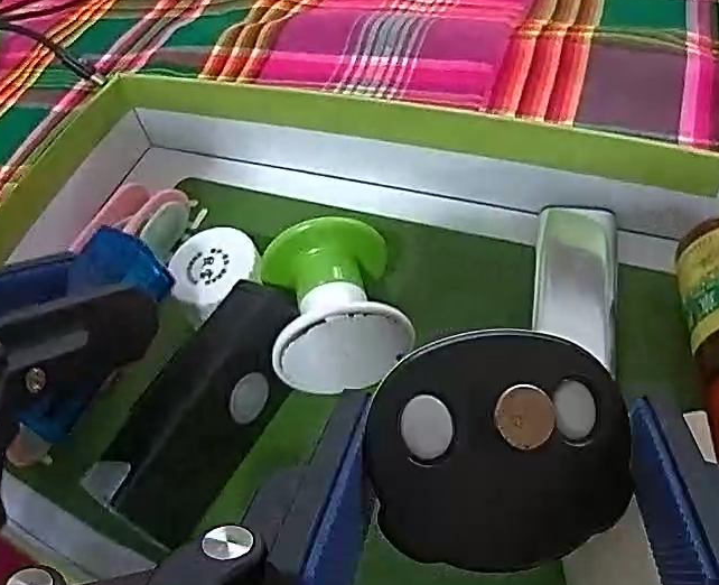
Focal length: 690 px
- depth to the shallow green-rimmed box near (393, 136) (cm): 19.3
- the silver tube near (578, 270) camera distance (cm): 16.8
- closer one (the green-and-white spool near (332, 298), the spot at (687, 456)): spot at (687, 456)
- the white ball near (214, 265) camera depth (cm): 18.4
